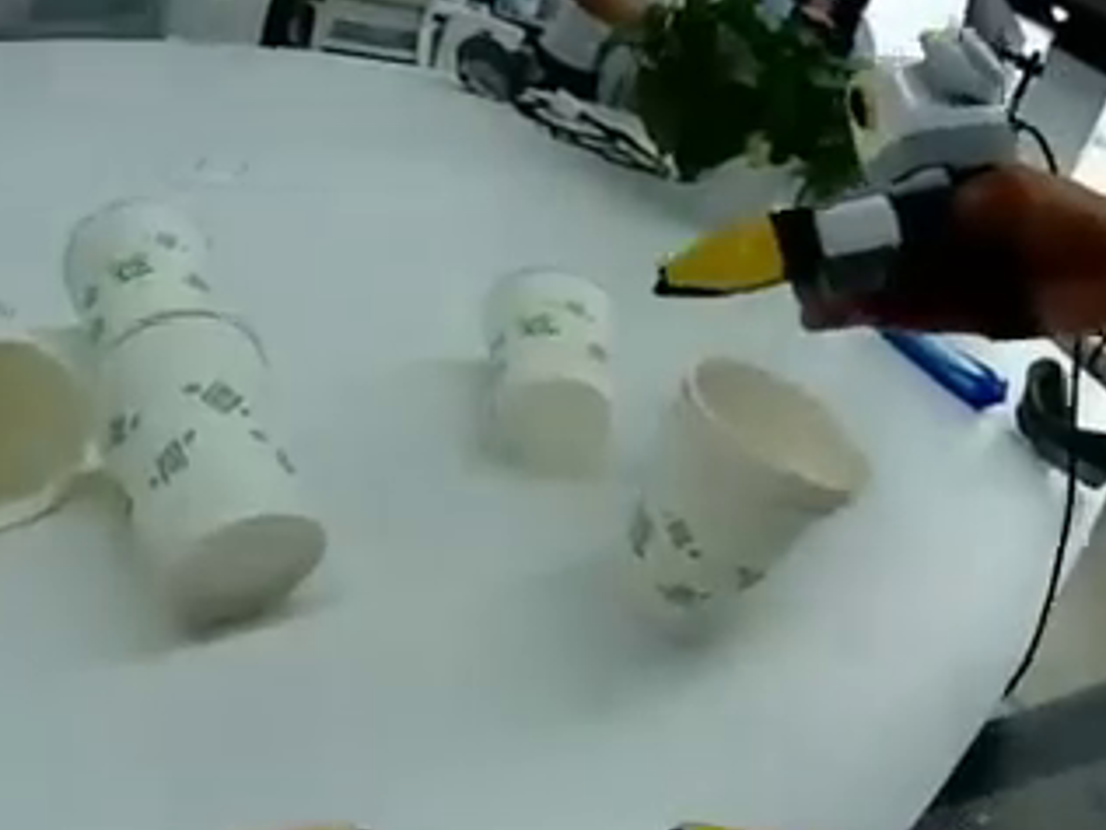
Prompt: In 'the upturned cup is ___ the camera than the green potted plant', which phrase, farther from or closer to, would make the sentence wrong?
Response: Farther from.

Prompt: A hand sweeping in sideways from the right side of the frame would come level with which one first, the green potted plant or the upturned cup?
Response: The green potted plant.

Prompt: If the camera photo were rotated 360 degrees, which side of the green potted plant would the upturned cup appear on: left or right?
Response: Left.

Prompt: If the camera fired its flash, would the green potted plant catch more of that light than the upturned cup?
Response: No.

